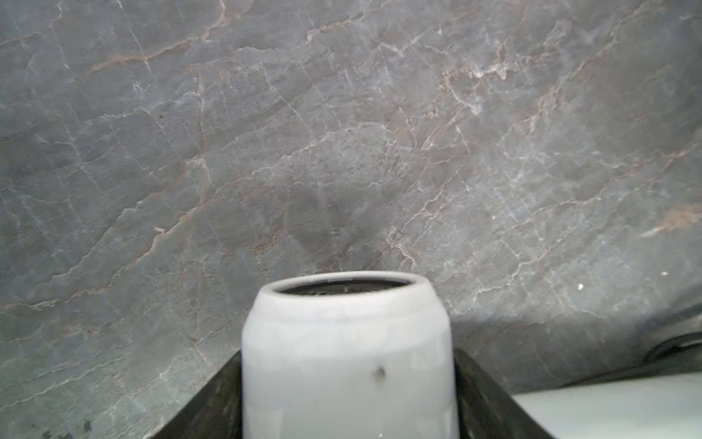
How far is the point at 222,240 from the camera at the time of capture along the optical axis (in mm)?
132

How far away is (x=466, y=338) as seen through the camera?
130 millimetres

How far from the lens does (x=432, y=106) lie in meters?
0.137

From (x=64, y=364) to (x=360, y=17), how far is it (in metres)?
0.237

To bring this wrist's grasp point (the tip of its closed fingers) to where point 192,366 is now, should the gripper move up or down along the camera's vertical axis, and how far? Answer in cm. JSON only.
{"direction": "down", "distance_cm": 2.0}

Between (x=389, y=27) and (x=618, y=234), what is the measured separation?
16.6 centimetres

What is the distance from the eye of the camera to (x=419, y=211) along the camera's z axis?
13.4cm

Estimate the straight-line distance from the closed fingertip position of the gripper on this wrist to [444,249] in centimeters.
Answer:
7.4

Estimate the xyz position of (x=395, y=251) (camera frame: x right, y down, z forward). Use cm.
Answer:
(2.5, 1.5, 13.2)

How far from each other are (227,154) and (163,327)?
0.301 feet

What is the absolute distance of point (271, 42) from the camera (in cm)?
13.8

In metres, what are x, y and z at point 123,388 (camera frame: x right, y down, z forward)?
(-0.117, 0.081, 0.127)

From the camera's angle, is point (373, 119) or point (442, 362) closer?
point (442, 362)

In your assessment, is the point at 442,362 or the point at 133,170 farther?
the point at 133,170

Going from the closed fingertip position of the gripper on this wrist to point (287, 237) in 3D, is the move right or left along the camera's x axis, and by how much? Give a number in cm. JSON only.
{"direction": "left", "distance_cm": 3.3}

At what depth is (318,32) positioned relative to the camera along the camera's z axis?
0.455 feet

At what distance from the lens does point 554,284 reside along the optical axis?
0.434ft

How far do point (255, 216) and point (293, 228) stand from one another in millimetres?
21

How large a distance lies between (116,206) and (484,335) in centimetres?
20.8

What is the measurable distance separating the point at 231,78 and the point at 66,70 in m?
0.092

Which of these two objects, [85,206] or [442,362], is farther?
[85,206]

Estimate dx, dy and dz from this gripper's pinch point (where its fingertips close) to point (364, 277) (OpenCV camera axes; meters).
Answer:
(0.008, -0.023, 0.036)

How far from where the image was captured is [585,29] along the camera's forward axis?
140 mm

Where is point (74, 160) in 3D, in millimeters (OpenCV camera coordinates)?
(-150, -32, 133)

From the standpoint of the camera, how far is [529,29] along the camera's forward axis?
14.0 centimetres
